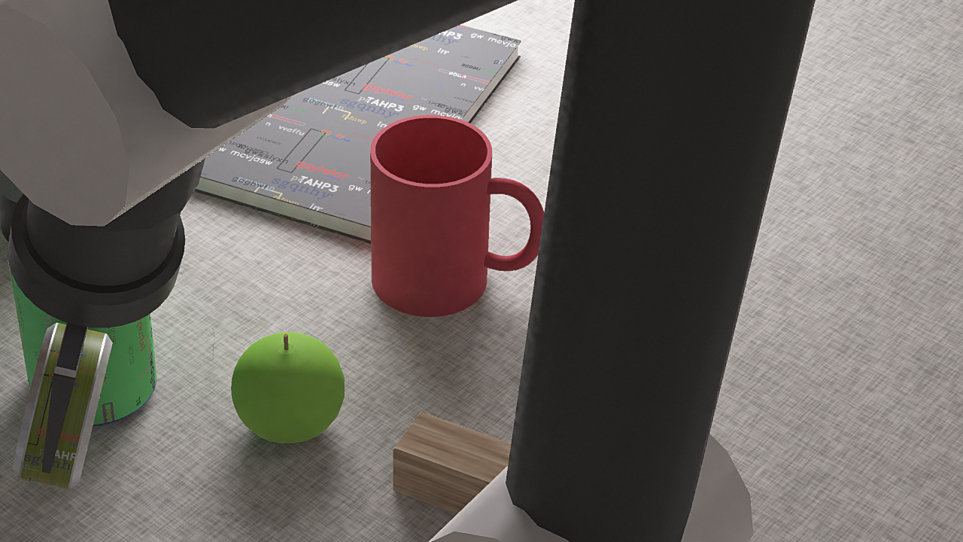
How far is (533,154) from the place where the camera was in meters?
1.320

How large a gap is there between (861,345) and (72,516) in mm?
486

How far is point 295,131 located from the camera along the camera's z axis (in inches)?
51.49

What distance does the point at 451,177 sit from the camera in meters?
1.201

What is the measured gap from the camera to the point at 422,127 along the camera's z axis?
1179mm

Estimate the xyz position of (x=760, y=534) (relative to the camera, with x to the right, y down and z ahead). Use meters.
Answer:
(0.154, 0.146, 1.054)

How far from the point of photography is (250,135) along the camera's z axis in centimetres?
130.3

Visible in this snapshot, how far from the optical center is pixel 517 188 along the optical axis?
45.16 inches

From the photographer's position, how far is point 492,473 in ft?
3.401

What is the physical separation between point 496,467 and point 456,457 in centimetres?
2.3

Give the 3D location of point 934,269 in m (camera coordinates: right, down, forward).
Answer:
(0.295, -0.001, 1.237)

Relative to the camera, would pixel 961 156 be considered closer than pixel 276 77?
No

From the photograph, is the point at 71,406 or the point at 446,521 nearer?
the point at 71,406

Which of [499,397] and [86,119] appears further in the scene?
[499,397]

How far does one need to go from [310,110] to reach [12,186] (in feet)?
0.754

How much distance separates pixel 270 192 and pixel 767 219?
331mm

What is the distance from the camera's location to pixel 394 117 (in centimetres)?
132.5
